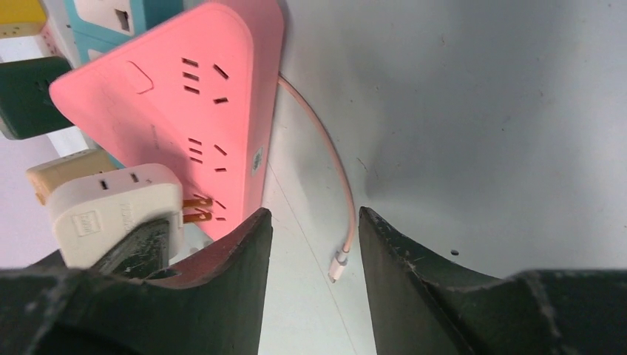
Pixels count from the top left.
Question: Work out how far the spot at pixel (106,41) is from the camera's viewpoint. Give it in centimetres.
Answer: 17.5 cm.

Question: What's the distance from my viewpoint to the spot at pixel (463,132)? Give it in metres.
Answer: 0.113 m.

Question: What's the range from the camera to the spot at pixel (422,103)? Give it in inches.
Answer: 4.7 in.

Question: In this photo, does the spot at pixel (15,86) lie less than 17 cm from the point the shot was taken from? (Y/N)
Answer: N.

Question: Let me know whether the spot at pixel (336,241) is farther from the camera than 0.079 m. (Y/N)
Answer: Y.

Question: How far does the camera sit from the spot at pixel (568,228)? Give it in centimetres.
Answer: 10.4 cm.

